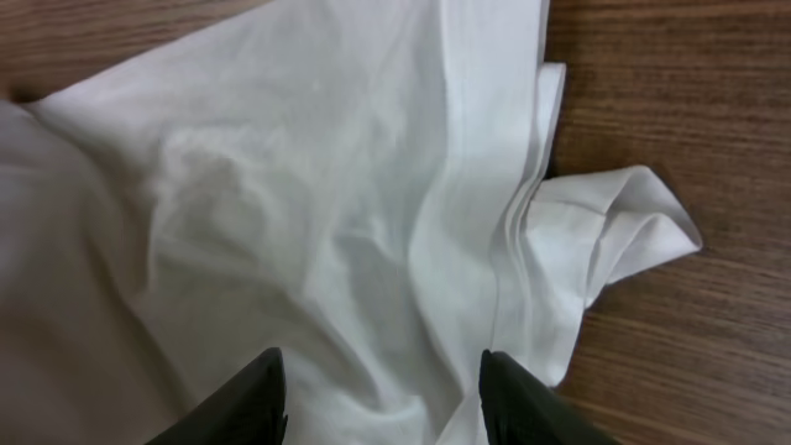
Measured only along the gripper's pointing direction, how far away from the fingertips is the white fabric near (x=336, y=226)?
Around 0.076 m

Checking alignment with the white fabric near (x=336, y=226): does the arm go left or right?
Left

